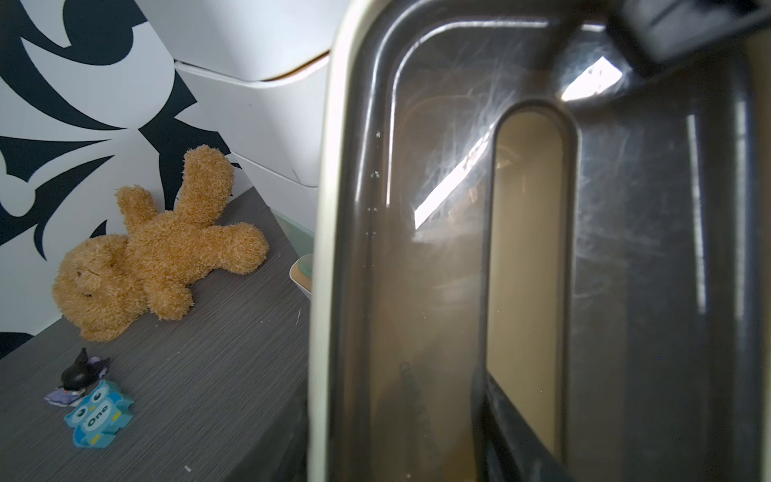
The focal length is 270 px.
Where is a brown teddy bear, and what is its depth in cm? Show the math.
Location: (121, 275)
Edge pixels: (119, 189), (187, 312)
Apparent span = sqrt((187 - 119)**2 + (312 - 189)**2) = 141 px
True span ~ 21.4 cm
Depth = focal length * true span / apparent span = 270 * 21.4 / 141 = 41.0 cm
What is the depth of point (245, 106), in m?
0.147
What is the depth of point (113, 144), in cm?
44.4
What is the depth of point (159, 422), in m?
0.339
